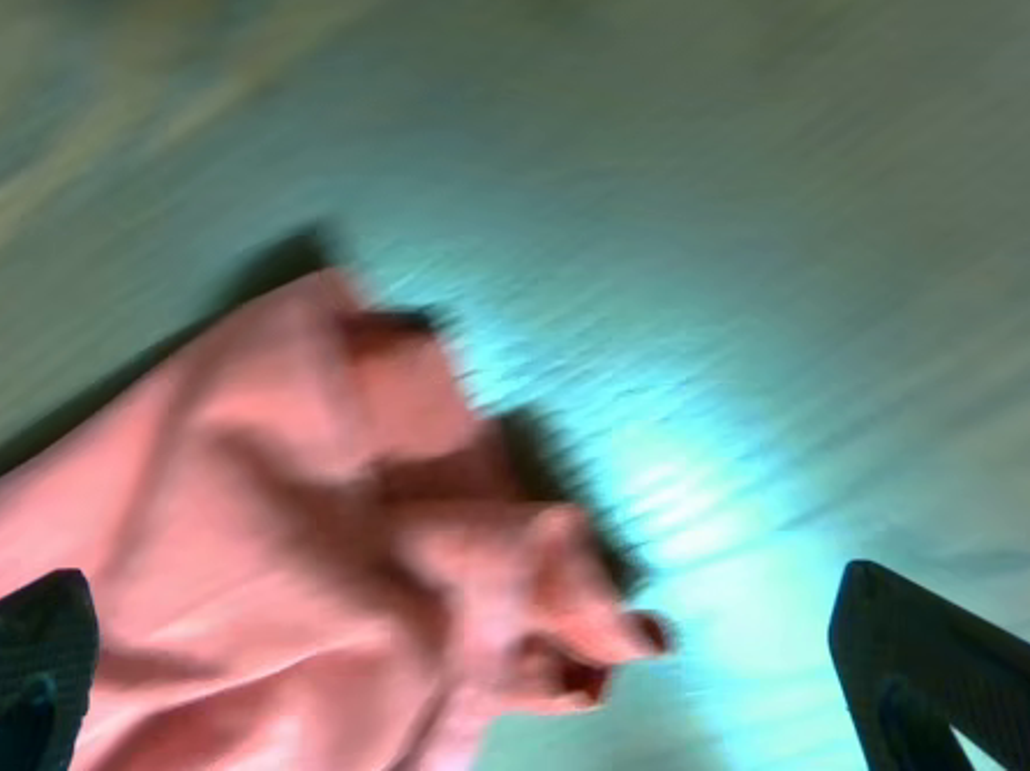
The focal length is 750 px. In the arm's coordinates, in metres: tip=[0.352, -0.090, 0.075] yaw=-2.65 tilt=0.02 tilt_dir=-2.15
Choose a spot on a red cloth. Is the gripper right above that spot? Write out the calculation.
Red cloth: at (354, 605)
Going straight down, the gripper lands at: (451, 346)
Gap right in the picture ≈ -0.024 m
Gap up in the picture ≈ -0.059 m
Picture right, in the arm's axes = (cos(yaw), sin(yaw)) = (cos(-2.65), sin(-2.65)) = (-0.882, -0.472)
Picture up, in the arm's axes = (-sin(yaw), cos(yaw)) = (0.472, -0.882)
Move = gap right × picture right + gap up × picture up = -0.024 × (-0.882, -0.472) + (-0.059) × (0.472, -0.882) = (-0.007, 0.063) m
New position = tip + move = (0.352, -0.090) + (-0.007, 0.063) = (0.345, -0.027) m
Distance to move = √((-0.007)² + 0.063²) = 0.063 m
Lined up (within 0.02 m)? 0.063 ≥ 0.02, so no
